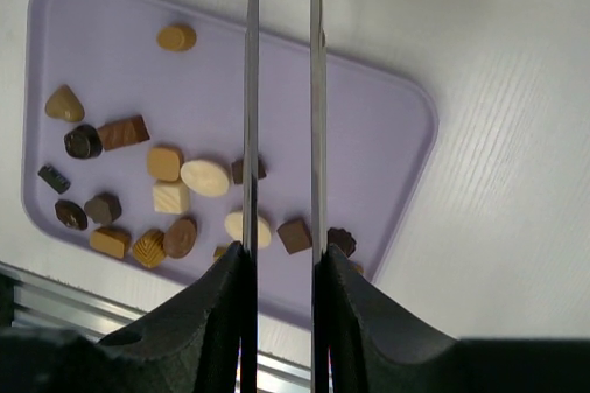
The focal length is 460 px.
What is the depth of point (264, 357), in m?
0.422
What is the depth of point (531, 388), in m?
0.032
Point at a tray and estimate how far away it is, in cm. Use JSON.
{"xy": [93, 32], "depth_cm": 33.6}
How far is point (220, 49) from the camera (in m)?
0.323
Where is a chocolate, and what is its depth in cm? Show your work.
Position in the image: (83, 144)
Opposite edges: (65, 148), (98, 137)
Span in pixels = √((98 − 65)² + (148 − 137)²) = 35 px
True span ≈ 2.7 cm
Depth = focal length × true span / span in pixels = 460 × 2.7 / 35 = 35.5 cm
